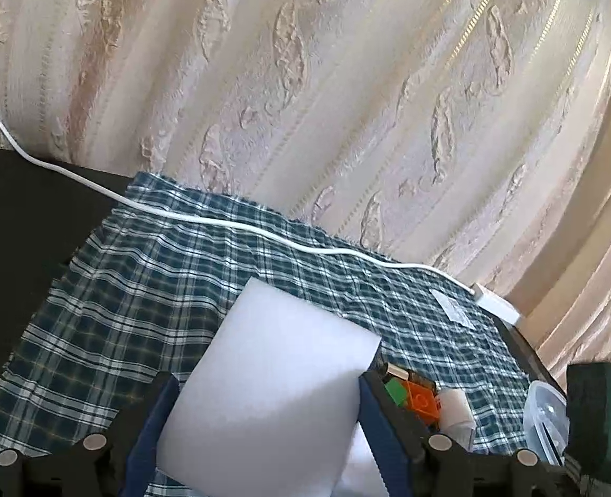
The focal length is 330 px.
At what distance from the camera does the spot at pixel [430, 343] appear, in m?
Around 0.369 m.
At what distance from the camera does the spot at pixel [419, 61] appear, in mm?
336 mm, roughly.
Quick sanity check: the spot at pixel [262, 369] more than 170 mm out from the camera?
No
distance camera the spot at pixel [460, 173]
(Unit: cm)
It's roughly 45.8 cm from the lens.
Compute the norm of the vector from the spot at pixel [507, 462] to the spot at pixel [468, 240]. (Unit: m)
Around 0.537 m.
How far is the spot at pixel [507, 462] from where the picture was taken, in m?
The depth is 0.061 m.
